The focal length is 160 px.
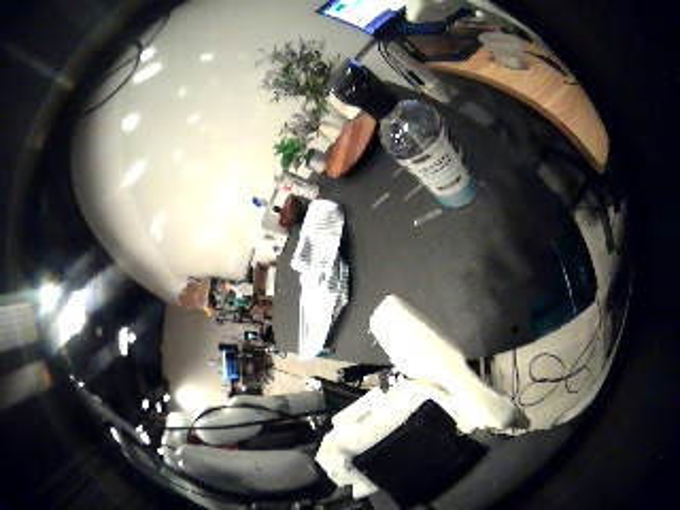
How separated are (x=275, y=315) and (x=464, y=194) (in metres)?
0.996

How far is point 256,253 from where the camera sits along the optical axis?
1.683m

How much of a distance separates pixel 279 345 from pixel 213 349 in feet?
17.398

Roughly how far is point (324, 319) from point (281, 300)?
1.718ft

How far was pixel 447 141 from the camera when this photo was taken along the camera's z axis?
0.113 meters

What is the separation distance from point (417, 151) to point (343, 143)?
0.488 m

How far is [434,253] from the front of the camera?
8.77 inches

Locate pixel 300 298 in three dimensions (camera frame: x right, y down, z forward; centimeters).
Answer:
(-14.9, 18.5, 60.1)

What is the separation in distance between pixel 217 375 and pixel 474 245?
20.260ft

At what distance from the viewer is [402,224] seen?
0.943 ft

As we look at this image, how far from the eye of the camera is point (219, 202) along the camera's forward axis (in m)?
1.052

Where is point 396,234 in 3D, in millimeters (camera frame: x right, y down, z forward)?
(109, -31, 296)

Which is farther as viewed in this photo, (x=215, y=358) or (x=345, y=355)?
(x=215, y=358)

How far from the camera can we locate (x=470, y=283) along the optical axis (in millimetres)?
167

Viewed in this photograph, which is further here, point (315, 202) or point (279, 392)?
point (279, 392)

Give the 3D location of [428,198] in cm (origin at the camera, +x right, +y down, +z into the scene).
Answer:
(15.4, -9.1, 24.8)

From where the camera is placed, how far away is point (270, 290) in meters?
1.487

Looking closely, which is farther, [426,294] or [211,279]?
[211,279]

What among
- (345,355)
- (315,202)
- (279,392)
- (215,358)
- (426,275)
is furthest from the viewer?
(215,358)

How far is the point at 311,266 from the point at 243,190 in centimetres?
99.3

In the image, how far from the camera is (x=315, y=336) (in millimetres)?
418

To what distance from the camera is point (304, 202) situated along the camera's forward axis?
2.762 ft

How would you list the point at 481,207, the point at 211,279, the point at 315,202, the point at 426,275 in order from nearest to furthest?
the point at 481,207, the point at 426,275, the point at 315,202, the point at 211,279
